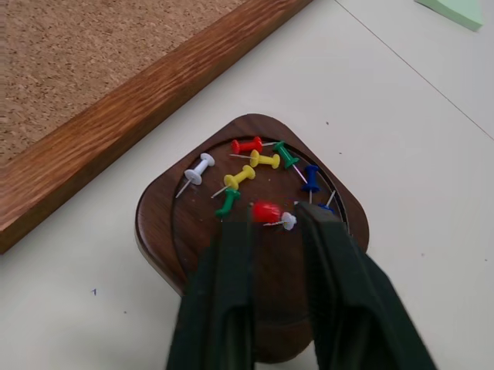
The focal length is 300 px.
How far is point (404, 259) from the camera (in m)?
0.171
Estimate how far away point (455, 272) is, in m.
0.182
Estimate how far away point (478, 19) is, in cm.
29.2
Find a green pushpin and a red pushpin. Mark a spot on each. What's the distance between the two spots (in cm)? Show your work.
Green pushpin: at (232, 194), depth ≈ 13.3 cm
Red pushpin: at (266, 212), depth ≈ 13.3 cm
Difference in the image plane ≈ 1.7 cm
Depth difference = 13.3 − 13.3 = 0.0 cm
Distance = √(difference in the image plane² + depth difference²) = √(1.7² + 0.0²) = 1.7 cm
